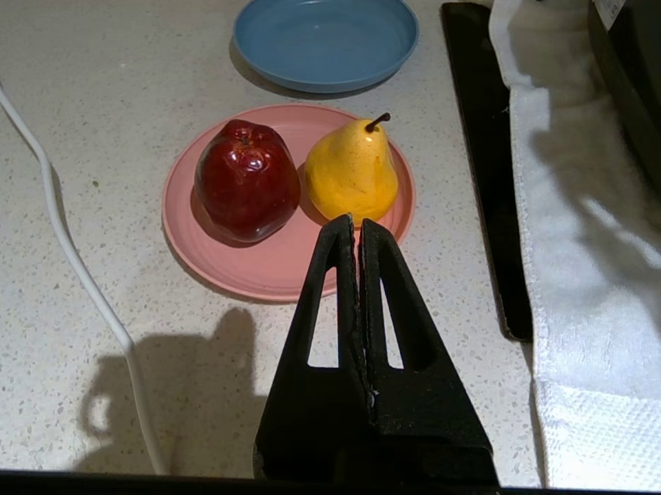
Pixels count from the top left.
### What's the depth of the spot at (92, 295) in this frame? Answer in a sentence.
Relative to the camera, the spot at (92, 295) sits at a depth of 32.8 centimeters.

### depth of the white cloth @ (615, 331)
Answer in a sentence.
The range from the camera to the white cloth @ (615, 331) is 31.5 centimeters.

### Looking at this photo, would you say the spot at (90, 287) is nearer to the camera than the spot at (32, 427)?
no

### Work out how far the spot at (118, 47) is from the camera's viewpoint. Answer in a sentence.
The spot at (118, 47) is at a depth of 51.8 centimeters.

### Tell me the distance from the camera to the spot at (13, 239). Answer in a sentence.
Looking through the camera, the spot at (13, 239) is about 35.8 centimeters away.

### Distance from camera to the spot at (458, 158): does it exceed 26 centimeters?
yes

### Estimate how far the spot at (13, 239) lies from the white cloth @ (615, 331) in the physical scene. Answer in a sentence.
The actual distance between the white cloth @ (615, 331) and the spot at (13, 239) is close to 46.7 centimeters.

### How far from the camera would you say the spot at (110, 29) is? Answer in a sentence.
The camera sees the spot at (110, 29) at a depth of 53.8 centimeters.

